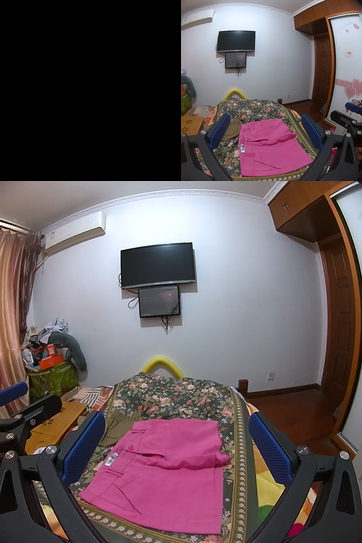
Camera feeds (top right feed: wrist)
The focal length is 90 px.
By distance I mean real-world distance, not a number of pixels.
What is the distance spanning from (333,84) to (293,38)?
1475 millimetres

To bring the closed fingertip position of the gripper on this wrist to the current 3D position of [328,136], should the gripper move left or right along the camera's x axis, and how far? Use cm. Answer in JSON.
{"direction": "right", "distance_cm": 6.7}

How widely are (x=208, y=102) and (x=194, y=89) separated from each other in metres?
0.41

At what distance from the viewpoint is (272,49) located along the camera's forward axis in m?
1.71

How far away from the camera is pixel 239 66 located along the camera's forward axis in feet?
4.75

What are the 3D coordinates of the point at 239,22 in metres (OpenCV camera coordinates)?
(-0.646, -1.408, 1.257)

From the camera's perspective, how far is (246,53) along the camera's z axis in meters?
1.44

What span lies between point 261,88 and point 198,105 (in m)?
1.46

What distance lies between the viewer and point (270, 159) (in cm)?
28.2

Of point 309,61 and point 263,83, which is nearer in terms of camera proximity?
point 263,83

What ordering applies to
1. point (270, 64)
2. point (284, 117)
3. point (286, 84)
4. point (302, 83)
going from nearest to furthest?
point (284, 117) < point (270, 64) < point (286, 84) < point (302, 83)

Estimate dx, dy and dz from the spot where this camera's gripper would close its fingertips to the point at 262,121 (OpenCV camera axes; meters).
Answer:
(-0.050, 0.187, 0.453)

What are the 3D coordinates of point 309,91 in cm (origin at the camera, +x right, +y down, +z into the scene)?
(119.3, 4.8, 251.6)

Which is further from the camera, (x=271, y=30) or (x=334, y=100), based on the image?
(x=271, y=30)

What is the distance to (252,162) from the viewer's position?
25.0cm

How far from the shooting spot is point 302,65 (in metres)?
2.16

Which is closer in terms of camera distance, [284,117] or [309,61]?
[284,117]

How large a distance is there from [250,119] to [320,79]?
2.22 metres

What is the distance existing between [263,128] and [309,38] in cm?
266.2

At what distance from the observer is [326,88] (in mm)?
1950

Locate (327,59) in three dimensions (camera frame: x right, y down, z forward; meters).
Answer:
(1.491, -0.802, 1.816)

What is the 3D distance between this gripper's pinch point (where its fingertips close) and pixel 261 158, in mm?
299

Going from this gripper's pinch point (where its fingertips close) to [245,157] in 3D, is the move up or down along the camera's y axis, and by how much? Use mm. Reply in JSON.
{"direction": "down", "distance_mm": 259}

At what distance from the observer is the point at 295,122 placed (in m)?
0.63

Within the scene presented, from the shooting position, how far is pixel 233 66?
1406mm

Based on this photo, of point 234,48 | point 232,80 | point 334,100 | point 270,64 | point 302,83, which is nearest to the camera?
point 334,100

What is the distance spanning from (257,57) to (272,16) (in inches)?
45.50
